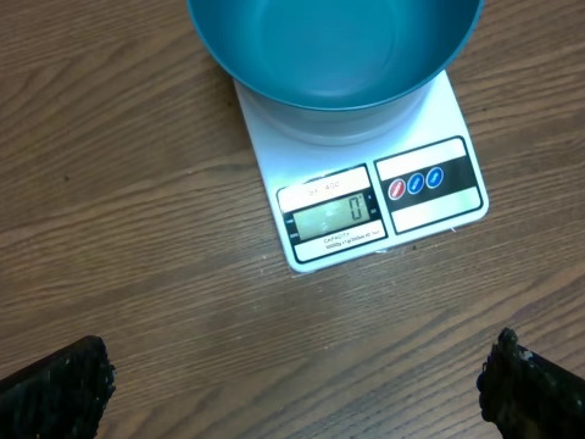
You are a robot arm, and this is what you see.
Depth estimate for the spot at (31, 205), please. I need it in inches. 12.3 in.
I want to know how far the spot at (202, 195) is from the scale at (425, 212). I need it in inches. 6.6 in.
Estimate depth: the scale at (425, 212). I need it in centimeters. 28.0 cm.
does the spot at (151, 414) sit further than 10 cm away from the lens Yes.
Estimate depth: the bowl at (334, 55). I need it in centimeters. 27.6 cm.
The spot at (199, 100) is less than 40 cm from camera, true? Yes.
